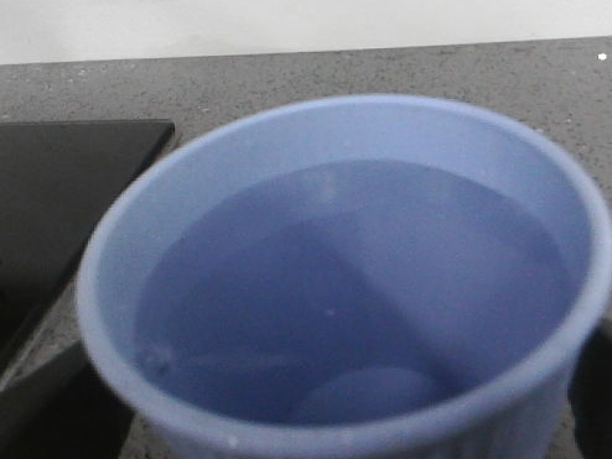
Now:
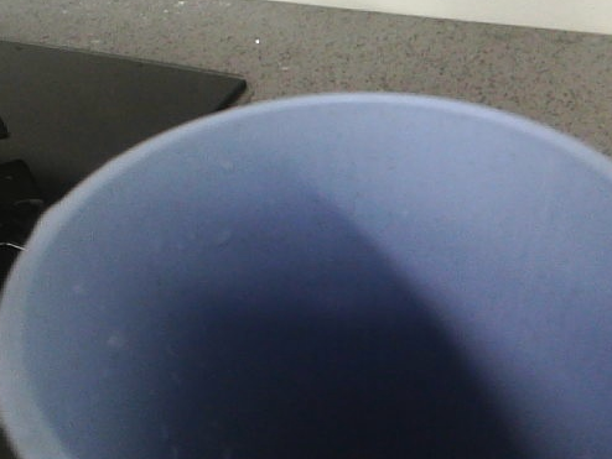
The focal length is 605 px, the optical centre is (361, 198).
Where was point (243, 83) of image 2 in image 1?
[171, 126]
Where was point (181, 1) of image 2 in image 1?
[84, 70]
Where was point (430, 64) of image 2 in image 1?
[338, 87]
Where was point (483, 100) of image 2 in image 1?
hidden
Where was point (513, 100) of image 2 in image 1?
hidden
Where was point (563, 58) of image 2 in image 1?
[449, 66]
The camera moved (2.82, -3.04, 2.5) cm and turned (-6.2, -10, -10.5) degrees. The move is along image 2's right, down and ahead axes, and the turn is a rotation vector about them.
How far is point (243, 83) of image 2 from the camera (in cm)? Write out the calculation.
In image 1: (171, 126)
Lens distortion: small
Corrected for the turn = (171, 126) rotated by (6.2, 10, 10.5) degrees = (301, 39)
Shift in x = 301 − 243 = 58 px
Pixels from centre = 301 − 361 = -60 px
Depth = (focal length × move right − pixels from centre × move ahead) ÷ shift = (605 × 2.82 − (-60) × 2.5) ÷ 58 = (1706.1 − (-150)) ÷ 58 = 1856.1 ÷ 58 = 32.0 cm
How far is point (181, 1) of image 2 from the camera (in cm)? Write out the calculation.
In image 1: (84, 70)
Lens distortion: small
Corrected for the turn = (84, 70) rotated by (6.2, 10, 10.5) degrees = (229, -29)
Shift in x = 229 − 181 = 48 px
Pixels from centre = 229 − 361 = -132 px
Depth = (focal length × move right − pixels from centre × move ahead) ÷ shift = (605 × 2.82 − (-132) × 2.5) ÷ 48 = (1706.1 − (-330)) ÷ 48 = 2036.1 ÷ 48 = 42.4 cm
